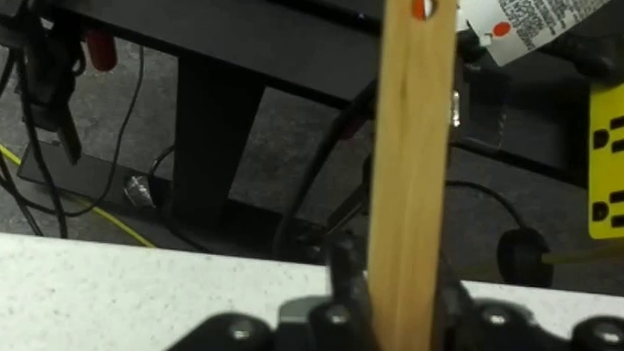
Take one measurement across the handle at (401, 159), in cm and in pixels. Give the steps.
Physical size ≈ 1.4 cm
Endpoints: (373, 158), (446, 163)
Size in the image = √((446 - 373)² + (163 - 158)²) = 73 px
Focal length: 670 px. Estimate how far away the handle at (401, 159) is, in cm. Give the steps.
Depth = focal length · physical size / size in the image = 670 · 1.4 / 73 = 12.8 cm
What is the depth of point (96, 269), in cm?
29.9
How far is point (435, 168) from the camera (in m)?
0.13
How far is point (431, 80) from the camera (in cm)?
12.9
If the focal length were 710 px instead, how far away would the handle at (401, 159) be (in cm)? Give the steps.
Depth = focal length · physical size / size in the image = 710 · 1.4 / 73 = 13.6 cm
